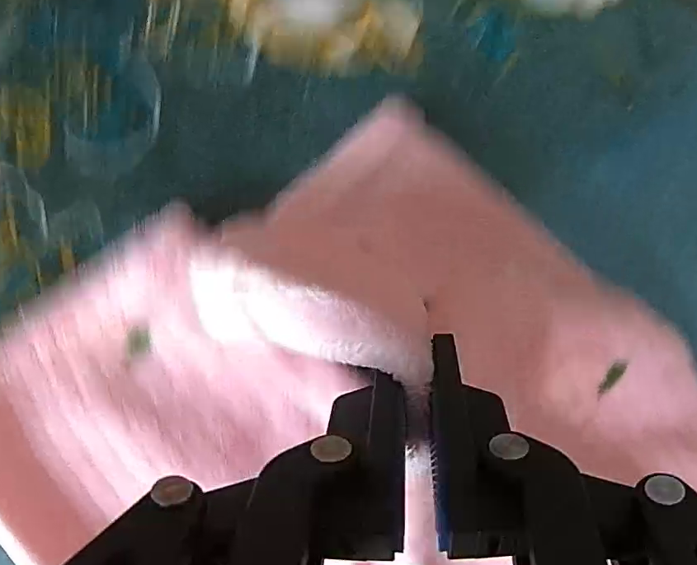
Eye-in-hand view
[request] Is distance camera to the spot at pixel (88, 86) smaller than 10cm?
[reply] no
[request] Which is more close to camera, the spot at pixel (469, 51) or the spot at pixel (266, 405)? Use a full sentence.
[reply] Of the spot at pixel (469, 51) and the spot at pixel (266, 405), the shallower in depth is the spot at pixel (266, 405).
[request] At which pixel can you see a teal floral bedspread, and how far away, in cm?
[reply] (617, 140), 25.5cm
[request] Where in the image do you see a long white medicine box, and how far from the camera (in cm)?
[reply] I can't answer that: there isn't a long white medicine box in the photo.
